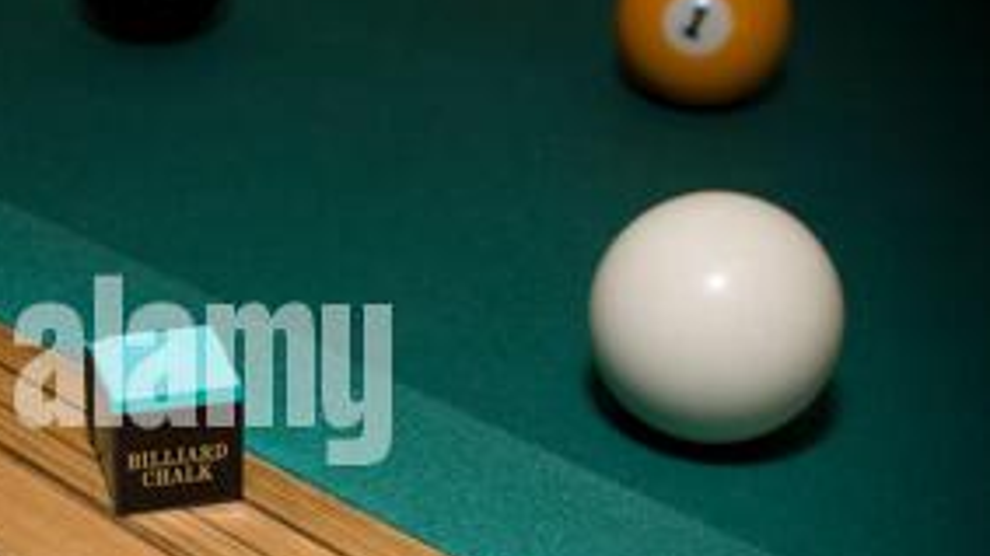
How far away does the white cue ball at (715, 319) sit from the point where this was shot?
53.6 cm.
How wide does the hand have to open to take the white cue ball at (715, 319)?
5.9 cm.
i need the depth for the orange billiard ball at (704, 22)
67.6 cm.
